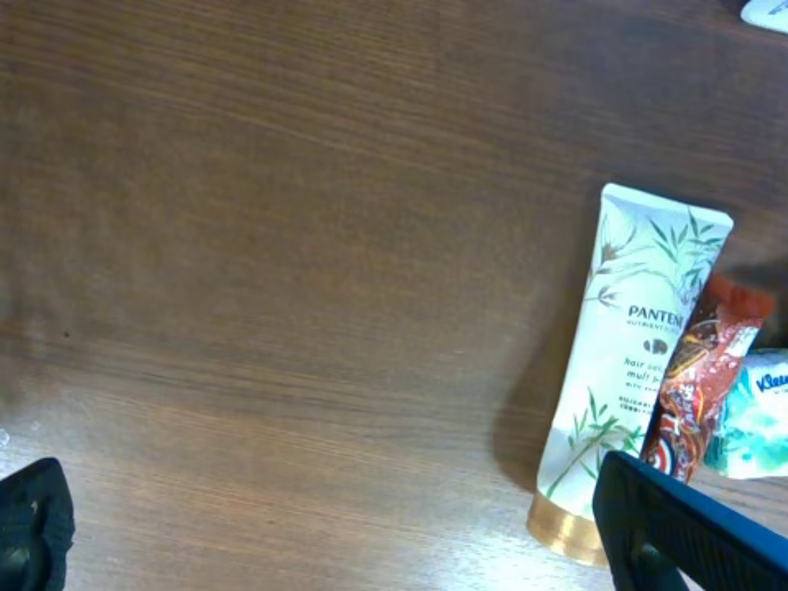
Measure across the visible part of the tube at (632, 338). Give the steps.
Actual span ≈ 21.2 cm
Edge pixels: (575, 558), (669, 201)
Apparent span = sqrt((669 - 575)^2 + (558 - 201)^2) = 369 px
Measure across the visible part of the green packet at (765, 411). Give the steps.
Actual span ≈ 7.8 cm
Edge pixels: (756, 476), (775, 349)
Apparent span = sqrt((775 - 756)^2 + (476 - 349)^2) = 128 px
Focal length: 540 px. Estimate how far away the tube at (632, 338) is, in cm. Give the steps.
Distance from the camera = focal length * actual span / apparent span = 540 * 21.2 / 369 = 31.0 cm
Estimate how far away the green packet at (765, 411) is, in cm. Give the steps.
Distance from the camera = focal length * actual span / apparent span = 540 * 7.8 / 128 = 32.9 cm
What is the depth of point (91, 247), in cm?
31.6
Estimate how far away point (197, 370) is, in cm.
33.2
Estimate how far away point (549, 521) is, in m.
0.312
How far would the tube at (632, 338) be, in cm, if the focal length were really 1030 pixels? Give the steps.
Distance from the camera = focal length * actual span / apparent span = 1030 * 21.2 / 369 = 59.2 cm
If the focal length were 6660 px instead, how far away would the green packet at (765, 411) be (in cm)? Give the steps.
Distance from the camera = focal length * actual span / apparent span = 6660 * 7.8 / 128 = 405.8 cm
